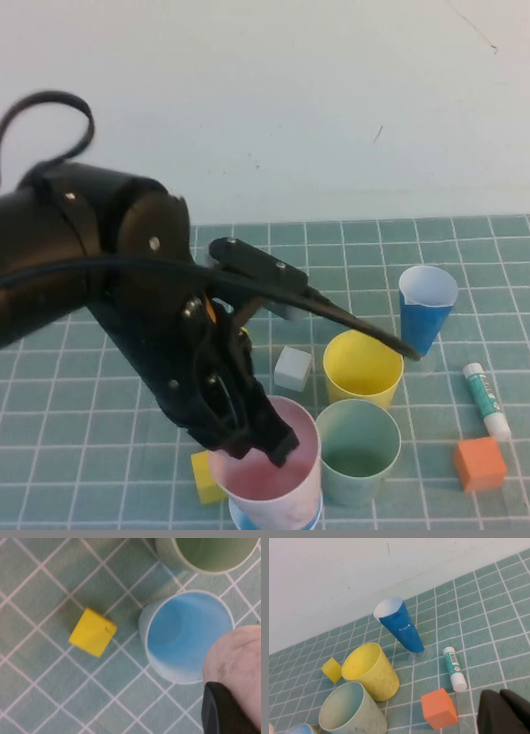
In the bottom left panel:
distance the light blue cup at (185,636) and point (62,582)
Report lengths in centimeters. Somewhere around 14.4 cm.
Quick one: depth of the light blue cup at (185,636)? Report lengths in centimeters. The camera is 27.3 cm from the light blue cup at (185,636).
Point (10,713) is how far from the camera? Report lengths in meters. 0.277 m, roughly.
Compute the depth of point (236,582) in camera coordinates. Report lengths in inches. The depth is 11.4 in.
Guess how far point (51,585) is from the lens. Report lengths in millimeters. Roughly 259 mm from the viewpoint.
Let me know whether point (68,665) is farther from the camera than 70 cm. no
